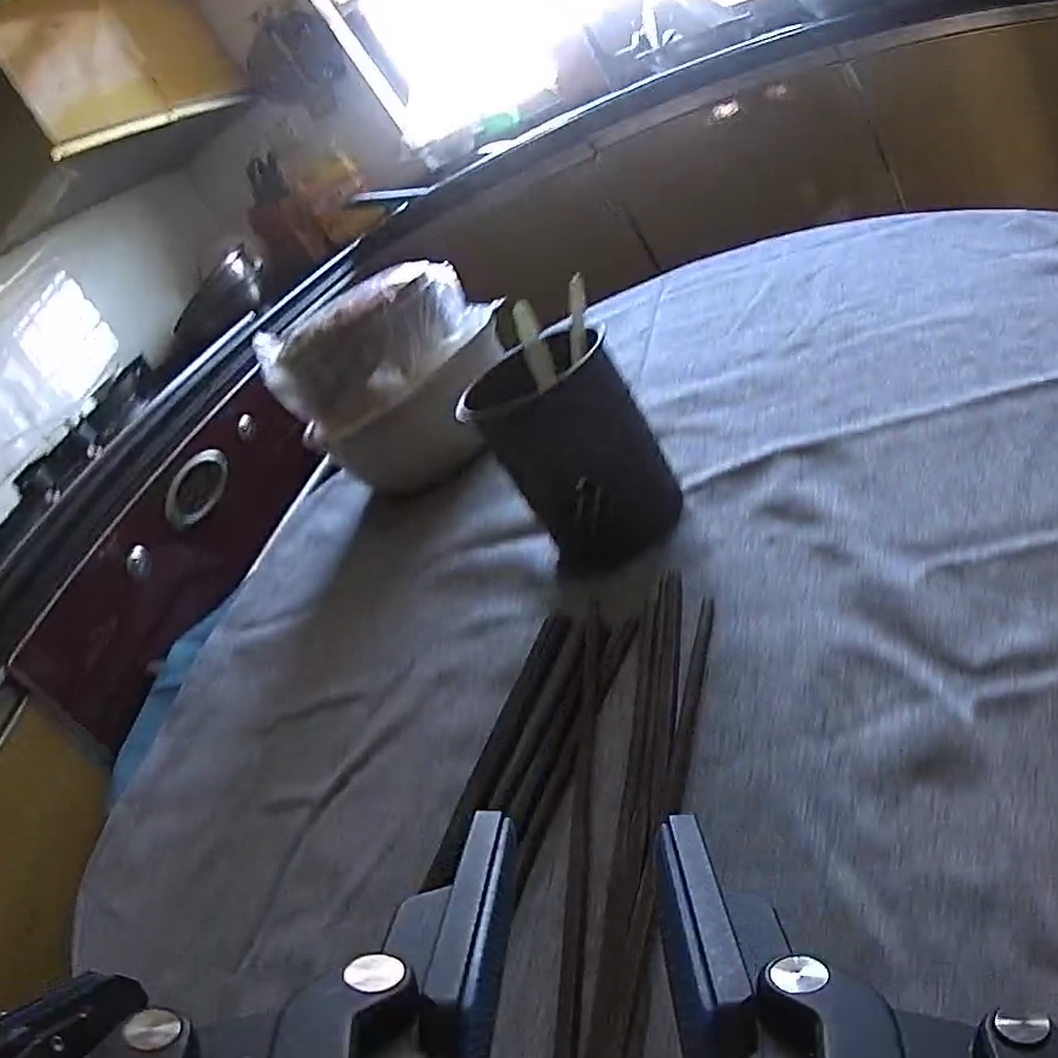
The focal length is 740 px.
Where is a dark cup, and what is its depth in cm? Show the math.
Location: (579, 449)
Edges: (516, 485), (643, 418)
Size in pixels = sqrt((643 - 516)**2 + (485 - 418)**2) = 144 px
Actual size ~ 6.9 cm
Distance = focal length * actual size / size in pixels = 740 * 6.9 / 144 = 35.5 cm
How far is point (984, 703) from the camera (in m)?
0.218
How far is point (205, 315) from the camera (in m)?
1.326
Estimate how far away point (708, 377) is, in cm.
47.2
